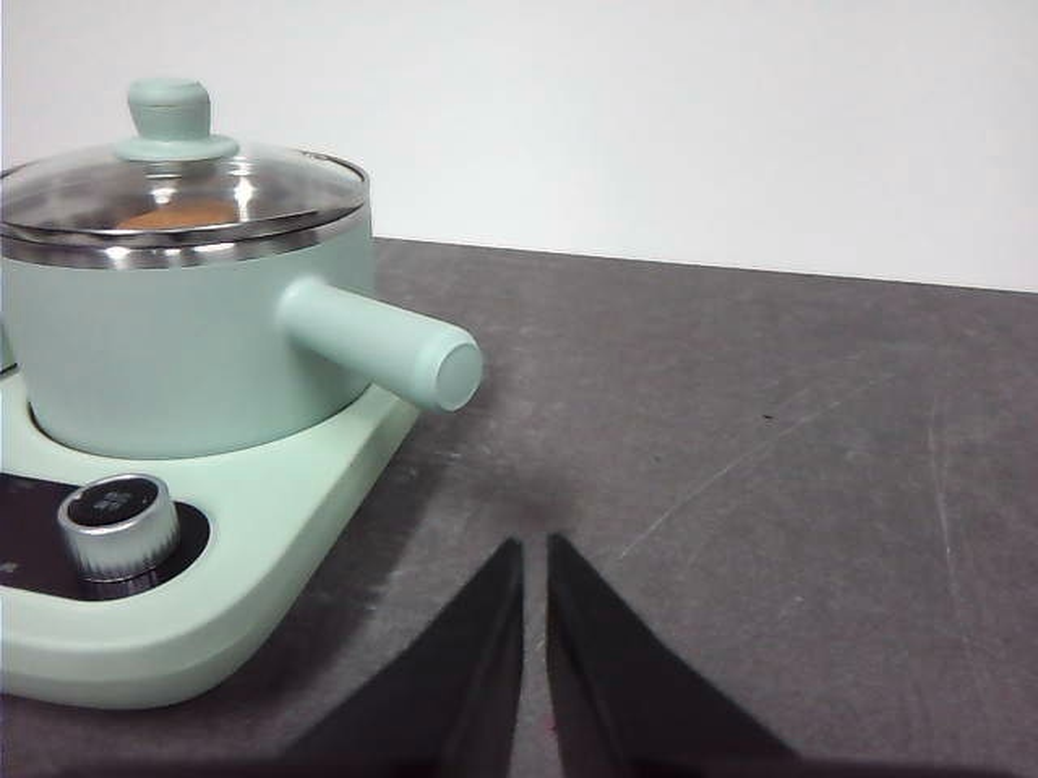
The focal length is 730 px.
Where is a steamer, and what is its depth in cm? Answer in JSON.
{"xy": [162, 347], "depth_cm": 27.1}
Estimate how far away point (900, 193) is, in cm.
65.4
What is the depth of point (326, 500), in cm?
28.0
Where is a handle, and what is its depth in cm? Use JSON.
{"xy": [380, 344], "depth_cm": 25.4}
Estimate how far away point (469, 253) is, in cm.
72.4
